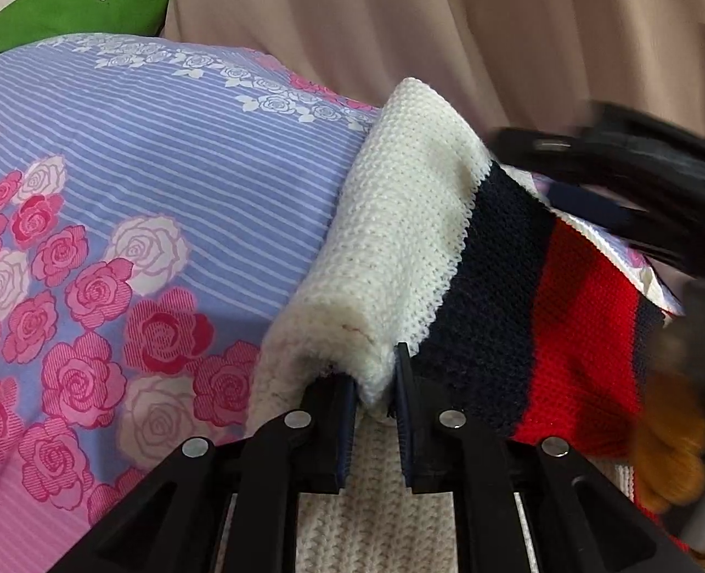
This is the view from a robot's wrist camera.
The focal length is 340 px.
Estimate the true distance between the surface at <210, 281> and the surface at <385, 232>. The segment joining the surface at <210, 281> and the surface at <385, 232> has a length of 7.0 centimeters.
closer one? the surface at <215, 238> / the surface at <424, 417> Comparing the surface at <215, 238> and the surface at <424, 417>, the smaller distance from the camera belongs to the surface at <424, 417>.
The surface at <215, 238> is how far from the surface at <384, 462>? The segment joining the surface at <384, 462> and the surface at <215, 238> has a length of 10.8 centimeters.
farther from camera: the surface at <370, 338> than the surface at <210, 281>? (yes/no) No
Depth estimate for the surface at <134, 307>, please. Seen from the camera, the surface at <134, 307> lies at a depth of 10.7 centimeters.
For this image, determine the depth of the surface at <385, 232>. The distance from the camera to the surface at <385, 232> is 11.6 centimeters.
